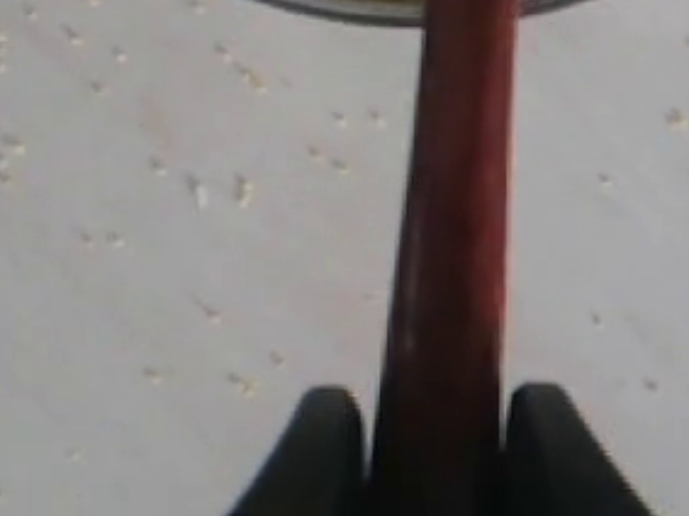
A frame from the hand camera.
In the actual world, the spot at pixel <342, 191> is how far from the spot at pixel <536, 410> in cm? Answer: 12.9 centimetres.
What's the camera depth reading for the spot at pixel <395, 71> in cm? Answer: 22.5 centimetres.
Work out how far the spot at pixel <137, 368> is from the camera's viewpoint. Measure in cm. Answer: 25.3 centimetres.
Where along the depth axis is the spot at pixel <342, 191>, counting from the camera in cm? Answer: 23.5 centimetres.
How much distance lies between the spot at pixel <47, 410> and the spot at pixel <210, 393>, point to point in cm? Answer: 3.4 centimetres.
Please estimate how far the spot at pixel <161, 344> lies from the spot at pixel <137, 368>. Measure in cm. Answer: 0.8 centimetres.
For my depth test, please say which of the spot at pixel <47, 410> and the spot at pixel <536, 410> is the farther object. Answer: The spot at pixel <47, 410>.
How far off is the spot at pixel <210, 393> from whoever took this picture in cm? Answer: 25.4 centimetres.
